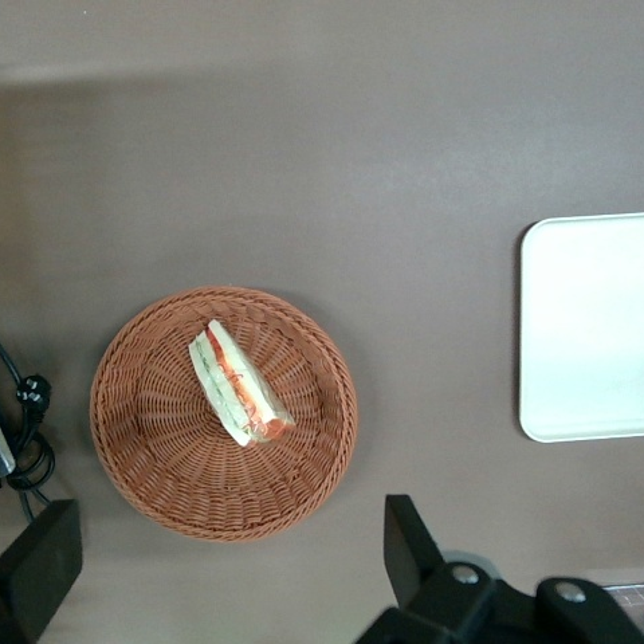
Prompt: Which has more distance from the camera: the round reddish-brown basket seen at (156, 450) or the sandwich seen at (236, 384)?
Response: the round reddish-brown basket

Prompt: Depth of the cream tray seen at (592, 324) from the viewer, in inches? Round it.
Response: approx. 24 in

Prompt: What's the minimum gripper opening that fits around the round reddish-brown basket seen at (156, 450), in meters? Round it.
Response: approx. 0.29 m

